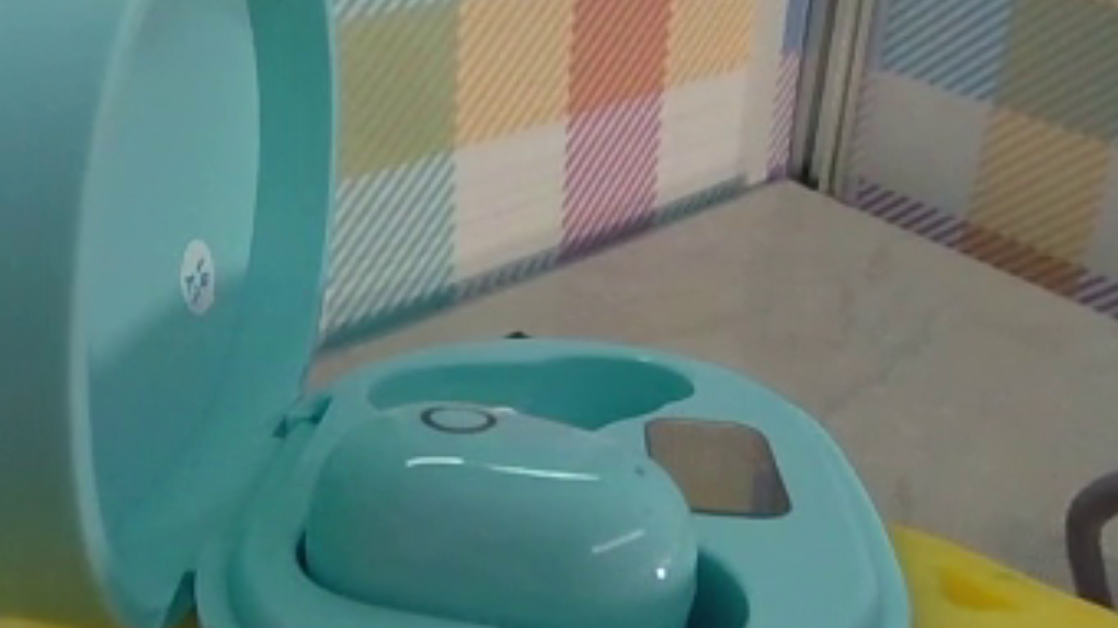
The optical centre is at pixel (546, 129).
Suppose the camera sits at the origin with axes x right, y down, z forward. Where, in inches, is the earbud?
(0.0, 0.8, 2.5)

